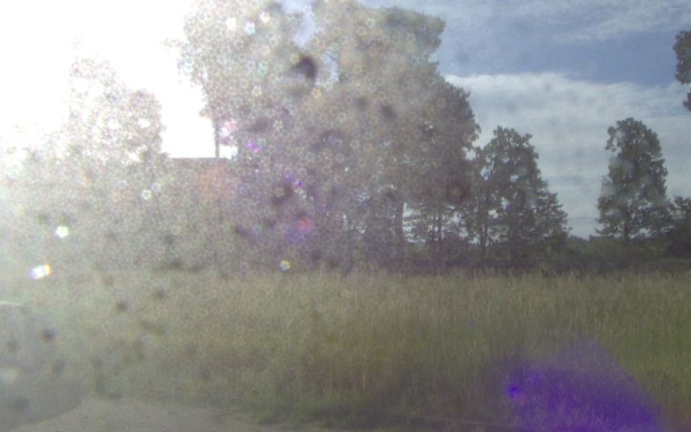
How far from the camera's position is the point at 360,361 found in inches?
337

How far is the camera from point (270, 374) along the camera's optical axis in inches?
345

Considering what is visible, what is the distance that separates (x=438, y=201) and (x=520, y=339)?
46.3 meters

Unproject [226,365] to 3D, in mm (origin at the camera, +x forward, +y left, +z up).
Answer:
(10011, 1536, -1875)

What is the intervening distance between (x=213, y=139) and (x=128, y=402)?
155 feet

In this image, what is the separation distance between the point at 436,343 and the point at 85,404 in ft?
13.1

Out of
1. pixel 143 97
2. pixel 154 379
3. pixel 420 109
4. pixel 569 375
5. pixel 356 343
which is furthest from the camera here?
pixel 143 97

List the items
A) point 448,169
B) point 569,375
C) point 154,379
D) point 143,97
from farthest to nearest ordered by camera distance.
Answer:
point 143,97 → point 448,169 → point 154,379 → point 569,375

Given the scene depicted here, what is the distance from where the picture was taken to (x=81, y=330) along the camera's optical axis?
11.5 metres

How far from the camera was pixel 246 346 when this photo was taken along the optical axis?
1038cm

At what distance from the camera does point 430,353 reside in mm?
8235

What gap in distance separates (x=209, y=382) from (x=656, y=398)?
5.03 metres

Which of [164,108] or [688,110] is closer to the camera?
[688,110]

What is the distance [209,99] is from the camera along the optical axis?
5373 cm

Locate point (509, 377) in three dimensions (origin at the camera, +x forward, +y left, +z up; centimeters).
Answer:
(757, -165, -156)

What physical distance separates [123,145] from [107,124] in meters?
7.73

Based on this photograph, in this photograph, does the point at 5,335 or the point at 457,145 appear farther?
the point at 457,145

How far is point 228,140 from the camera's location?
54.4m

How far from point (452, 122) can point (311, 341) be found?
41943 millimetres

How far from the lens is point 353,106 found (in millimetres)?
53679

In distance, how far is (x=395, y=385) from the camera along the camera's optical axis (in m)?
7.94

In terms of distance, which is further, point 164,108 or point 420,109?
point 164,108

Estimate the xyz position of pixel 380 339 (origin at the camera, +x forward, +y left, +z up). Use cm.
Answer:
(895, -41, -140)
